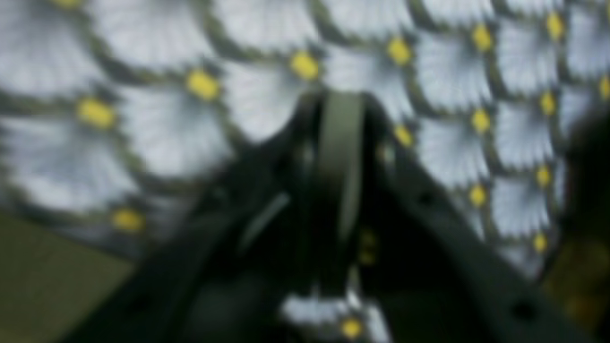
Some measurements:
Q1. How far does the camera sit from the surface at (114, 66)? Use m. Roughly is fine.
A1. 0.12 metres

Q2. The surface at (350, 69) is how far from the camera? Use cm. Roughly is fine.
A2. 13 centimetres

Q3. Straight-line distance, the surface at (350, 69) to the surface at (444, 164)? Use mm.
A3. 44 millimetres

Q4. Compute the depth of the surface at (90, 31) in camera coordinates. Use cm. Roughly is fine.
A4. 11 centimetres

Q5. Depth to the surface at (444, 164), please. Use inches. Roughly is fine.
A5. 6 inches

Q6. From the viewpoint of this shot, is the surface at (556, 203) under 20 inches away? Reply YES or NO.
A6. YES

